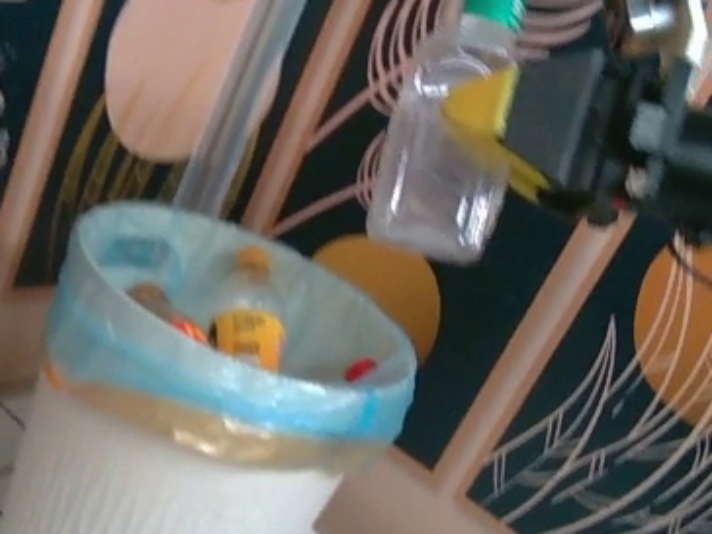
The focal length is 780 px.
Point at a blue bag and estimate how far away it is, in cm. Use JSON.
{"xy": [327, 407], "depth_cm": 46.5}
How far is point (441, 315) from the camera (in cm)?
83.2
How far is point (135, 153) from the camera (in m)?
0.85
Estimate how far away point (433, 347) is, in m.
0.84
